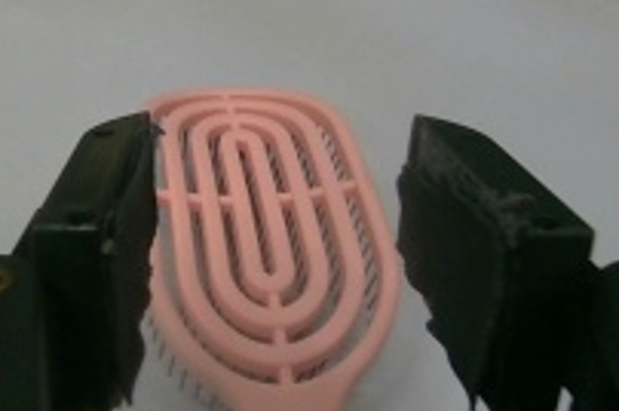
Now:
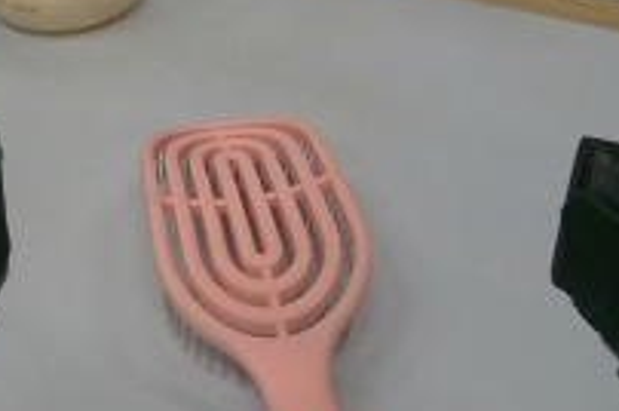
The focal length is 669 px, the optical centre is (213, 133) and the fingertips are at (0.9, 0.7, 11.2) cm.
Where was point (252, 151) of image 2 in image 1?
[266, 135]
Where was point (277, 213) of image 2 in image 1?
[291, 220]
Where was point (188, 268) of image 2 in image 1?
[180, 282]
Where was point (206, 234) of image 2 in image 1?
[206, 240]
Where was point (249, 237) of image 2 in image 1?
[256, 250]
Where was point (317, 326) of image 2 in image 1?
[327, 374]
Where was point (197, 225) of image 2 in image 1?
[196, 227]
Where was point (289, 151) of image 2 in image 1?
[309, 141]
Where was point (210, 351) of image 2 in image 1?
[197, 386]
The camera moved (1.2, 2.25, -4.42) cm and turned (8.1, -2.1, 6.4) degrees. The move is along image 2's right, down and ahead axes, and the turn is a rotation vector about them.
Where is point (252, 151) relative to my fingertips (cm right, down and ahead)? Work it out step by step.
Same point in image 1: (266, 135)
Lens distortion: small
Corrected for the turn = (266, 135) rotated by (-8.1, 2.1, -6.4) degrees = (297, 223)
Shift in y = 223 - 151 = 72 px
Pixels from centre = 223 - 133 = 90 px
Depth = (focal length * move down - pixels from centre * move ahead) / shift = (669 * 2.25 - 90 * (-4.42)) / 72 = (1505.25 - (-397.8)) / 72 = 1903.05 / 72 = 26.4 cm
Right of the camera = (x - centre x) * depth / focal length = (252 - 213) * 26.4 / 669 = 1.5 cm
Down from the camera = (y - centre y) * depth / focal length = (151 - 133) * 26.4 / 669 = 0.7 cm
Offset = (right, down, depth) - fingertips = (1.5, 0.7, 26.4) - (0.9, 0.7, 11.2) = (0.6, 0.0, 15.2) cm
Between the fingers? no
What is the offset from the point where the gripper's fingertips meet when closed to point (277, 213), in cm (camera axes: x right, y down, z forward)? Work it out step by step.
Same point in image 1: (291, 220)
Lens distortion: small
Corrected for the turn = (291, 220) rotated by (-8.1, 2.1, -6.4) degrees = (333, 308)
Shift in y = 308 - 213 = 95 px
Pixels from centre = 308 - 133 = 175 px
Depth = (focal length * move down - pixels from centre * move ahead) / shift = (669 * 2.25 - 175 * (-4.42)) / 95 = (1505.25 - (-773.5)) / 95 = 2278.75 / 95 = 24.0 cm
Right of the camera = (x - centre x) * depth / focal length = (277 - 213) * 24.0 / 669 = 2.3 cm
Down from the camera = (y - centre y) * depth / focal length = (213 - 133) * 24.0 / 669 = 2.9 cm
Offset = (right, down, depth) - fingertips = (2.3, 2.9, 24.0) - (0.9, 0.7, 11.2) = (1.4, 2.2, 12.8) cm
Between the fingers? no
